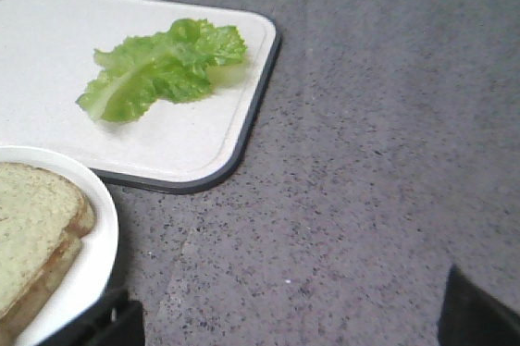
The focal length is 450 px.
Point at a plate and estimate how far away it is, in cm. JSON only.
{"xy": [84, 282], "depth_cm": 26.9}
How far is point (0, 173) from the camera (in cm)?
30.3
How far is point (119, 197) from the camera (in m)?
0.326
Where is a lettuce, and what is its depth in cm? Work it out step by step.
Pixel: (165, 65)
Edges: (77, 98), (242, 40)
Apparent span = sqrt((242 - 77)^2 + (98 - 40)^2) = 175 px
Actual span: about 14.5 cm
Distance from the camera = focal length * actual span / apparent span = 450 * 14.5 / 175 = 37.3 cm
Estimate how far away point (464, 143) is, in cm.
36.7
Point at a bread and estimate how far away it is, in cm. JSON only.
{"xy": [39, 214], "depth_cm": 28.7}
